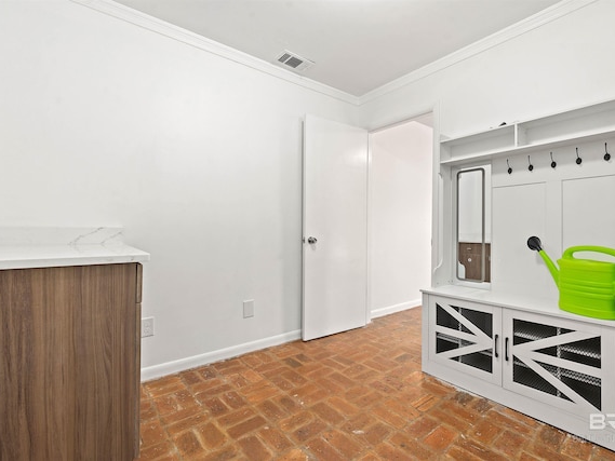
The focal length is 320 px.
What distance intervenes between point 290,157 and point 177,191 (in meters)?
1.05

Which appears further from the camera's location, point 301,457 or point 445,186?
point 445,186

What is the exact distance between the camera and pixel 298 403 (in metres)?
1.90

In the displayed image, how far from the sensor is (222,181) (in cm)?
253

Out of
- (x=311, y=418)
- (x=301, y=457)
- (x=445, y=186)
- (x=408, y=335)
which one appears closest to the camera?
(x=301, y=457)

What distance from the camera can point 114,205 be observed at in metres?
2.08

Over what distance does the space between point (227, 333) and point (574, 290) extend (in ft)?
7.53

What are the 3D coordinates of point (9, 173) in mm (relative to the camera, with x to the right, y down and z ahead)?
(-1624, -312, 1787)

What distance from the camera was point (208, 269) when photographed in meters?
2.47

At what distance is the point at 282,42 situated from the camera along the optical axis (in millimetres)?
2431

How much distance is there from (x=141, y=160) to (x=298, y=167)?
4.30ft

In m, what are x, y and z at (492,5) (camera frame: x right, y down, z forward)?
(1.16, -1.40, 1.97)

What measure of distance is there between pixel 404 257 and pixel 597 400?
2.61 meters

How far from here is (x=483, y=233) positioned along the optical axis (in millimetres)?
2338

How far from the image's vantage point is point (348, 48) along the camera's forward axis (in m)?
2.47

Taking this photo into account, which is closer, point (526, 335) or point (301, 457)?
point (301, 457)

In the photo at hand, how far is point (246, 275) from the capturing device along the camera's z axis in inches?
105

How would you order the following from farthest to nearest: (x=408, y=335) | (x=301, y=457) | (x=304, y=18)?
(x=408, y=335) → (x=304, y=18) → (x=301, y=457)

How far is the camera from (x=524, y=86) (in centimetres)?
215

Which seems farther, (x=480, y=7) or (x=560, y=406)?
(x=480, y=7)

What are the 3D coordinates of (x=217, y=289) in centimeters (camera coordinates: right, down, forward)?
(-70, 46, 251)

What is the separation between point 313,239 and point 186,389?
1.52 m

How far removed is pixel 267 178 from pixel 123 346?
1.75 m
